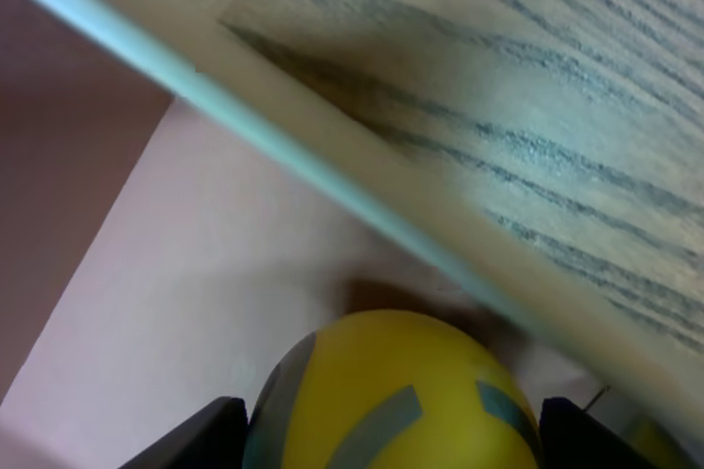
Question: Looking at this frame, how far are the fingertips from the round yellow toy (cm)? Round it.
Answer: 2 centimeters

